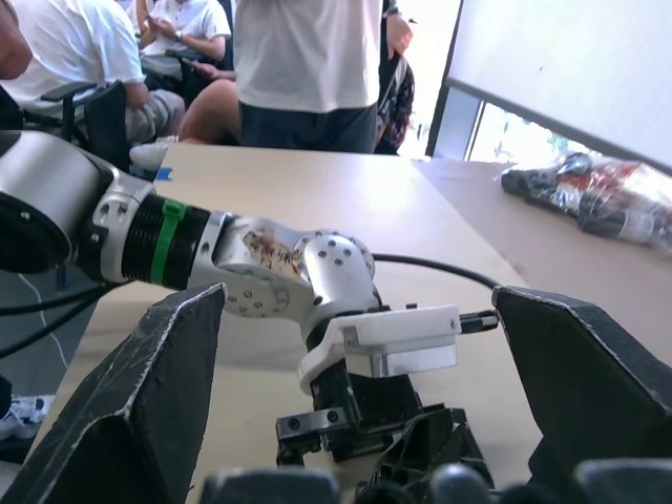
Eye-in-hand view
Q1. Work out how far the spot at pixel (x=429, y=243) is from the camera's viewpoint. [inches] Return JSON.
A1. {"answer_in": 18.4}

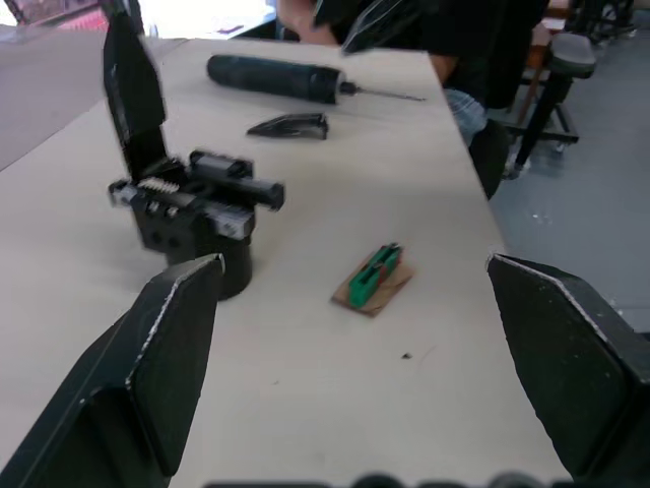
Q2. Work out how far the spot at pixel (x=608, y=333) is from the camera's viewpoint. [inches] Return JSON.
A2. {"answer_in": 2.5}

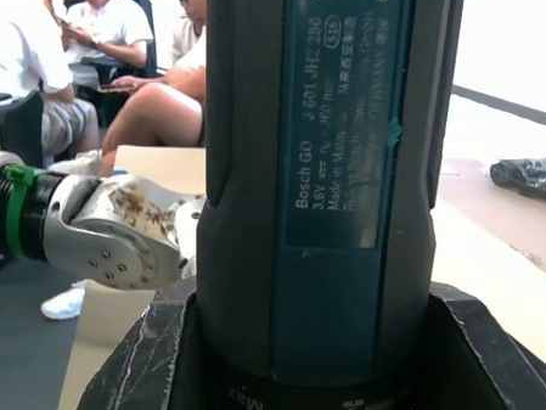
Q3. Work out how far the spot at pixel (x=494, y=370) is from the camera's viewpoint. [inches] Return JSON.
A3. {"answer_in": 2.3}

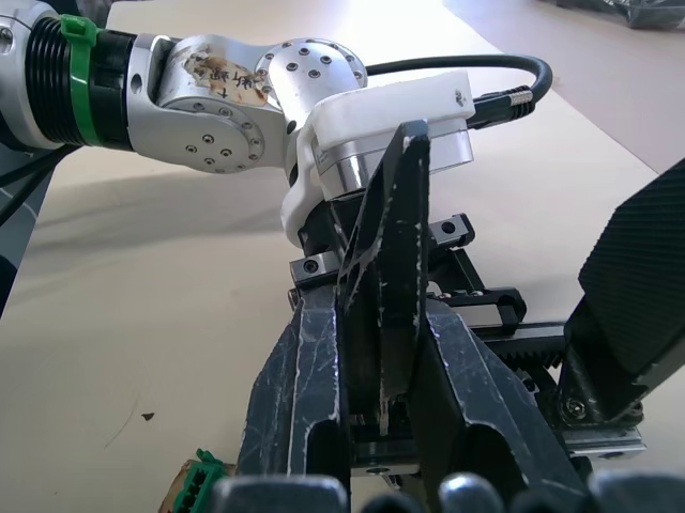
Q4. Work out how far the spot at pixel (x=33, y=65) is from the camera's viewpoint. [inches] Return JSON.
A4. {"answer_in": 7.1}

